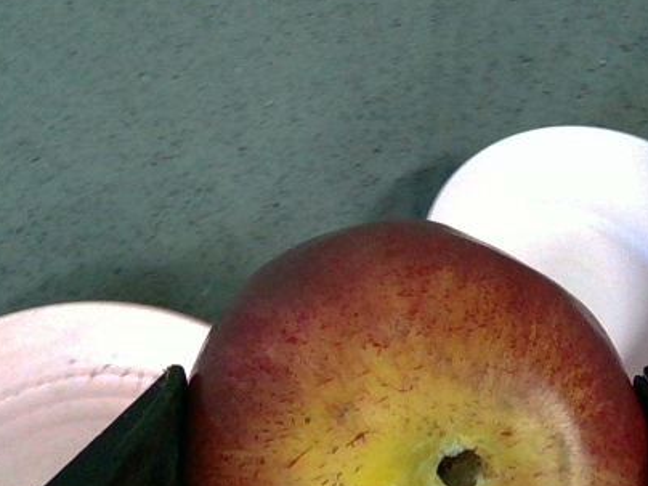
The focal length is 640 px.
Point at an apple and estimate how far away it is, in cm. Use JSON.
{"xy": [419, 440], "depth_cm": 7.9}
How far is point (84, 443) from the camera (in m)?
0.24
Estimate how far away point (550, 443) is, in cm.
8.0
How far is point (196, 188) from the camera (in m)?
0.29
